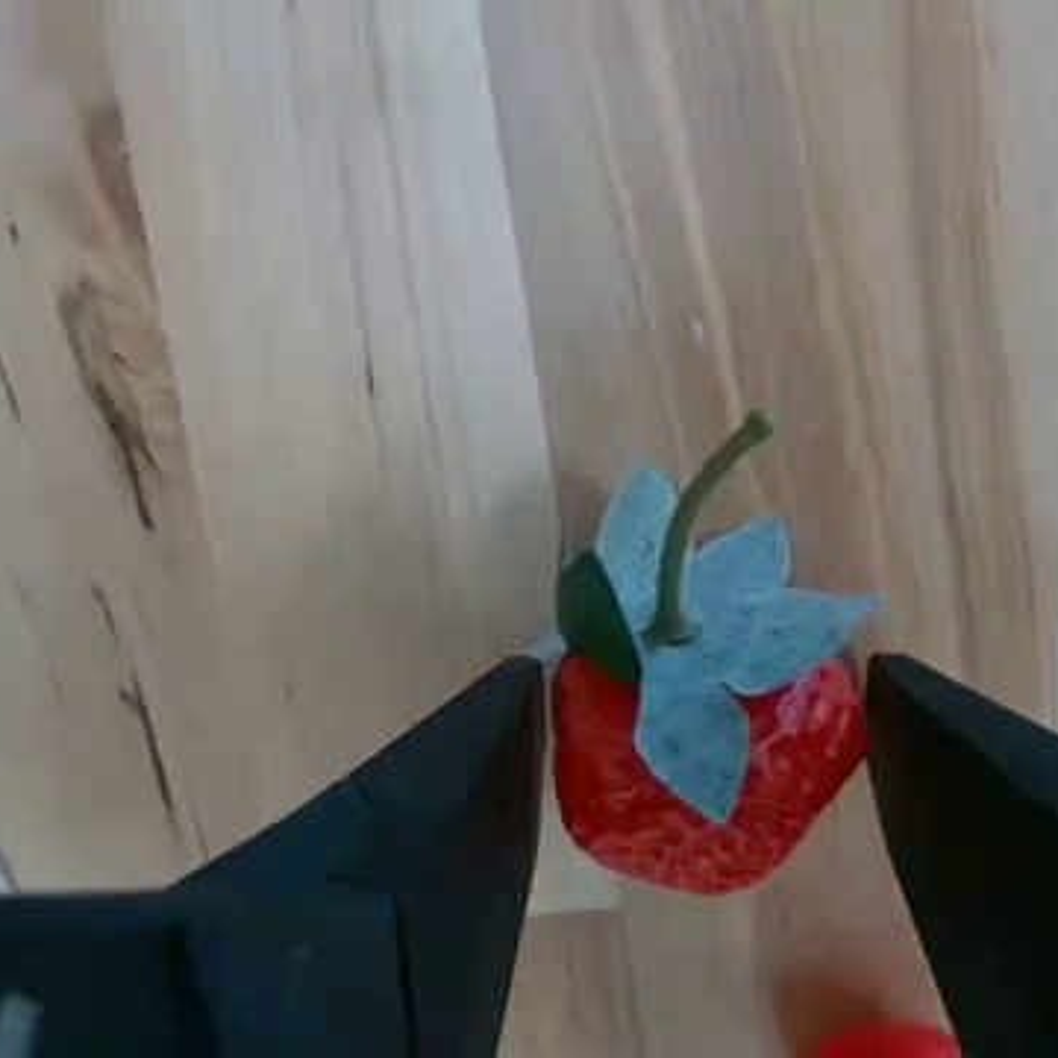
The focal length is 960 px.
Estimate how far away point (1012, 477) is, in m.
0.108
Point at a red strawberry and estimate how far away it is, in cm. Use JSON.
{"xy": [709, 703], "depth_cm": 9.5}
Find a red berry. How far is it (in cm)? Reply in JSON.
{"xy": [650, 839], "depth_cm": 9.6}
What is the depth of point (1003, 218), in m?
0.104
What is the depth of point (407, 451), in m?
0.113
